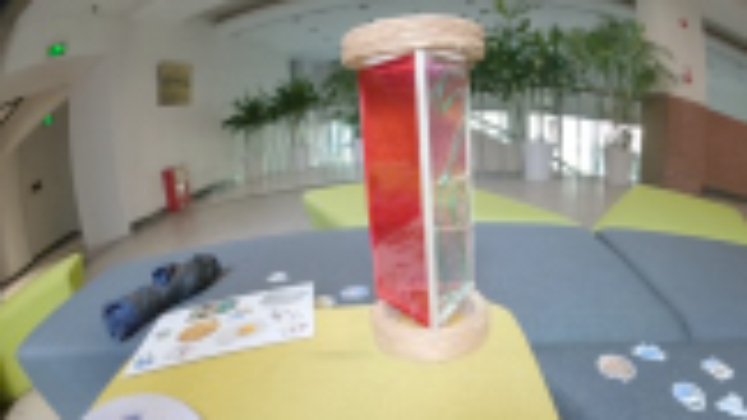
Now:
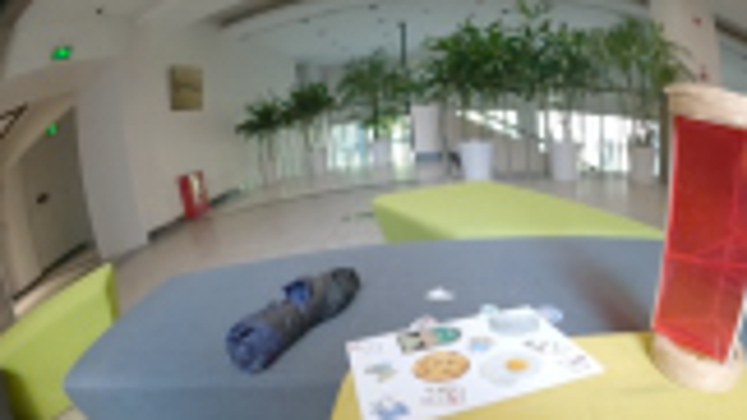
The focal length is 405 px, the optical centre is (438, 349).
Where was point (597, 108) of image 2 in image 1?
[574, 109]
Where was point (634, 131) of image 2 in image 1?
[611, 134]
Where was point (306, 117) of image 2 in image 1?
[292, 113]
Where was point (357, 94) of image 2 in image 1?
[341, 92]
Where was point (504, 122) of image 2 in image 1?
[484, 121]
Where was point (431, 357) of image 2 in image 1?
[199, 324]
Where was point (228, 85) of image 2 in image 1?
[217, 80]
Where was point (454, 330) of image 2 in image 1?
[232, 303]
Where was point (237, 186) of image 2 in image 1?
[221, 180]
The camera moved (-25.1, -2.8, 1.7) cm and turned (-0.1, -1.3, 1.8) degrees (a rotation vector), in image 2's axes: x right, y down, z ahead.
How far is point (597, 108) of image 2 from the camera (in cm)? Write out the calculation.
Match in image 1: (574, 109)
Lens distortion: too large to triangulate
Depth by eye ≈ 393.0 cm
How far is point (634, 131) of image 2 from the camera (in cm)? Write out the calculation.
Match in image 1: (611, 134)
Lens distortion: too large to triangulate
Depth by eye ≈ 378.0 cm
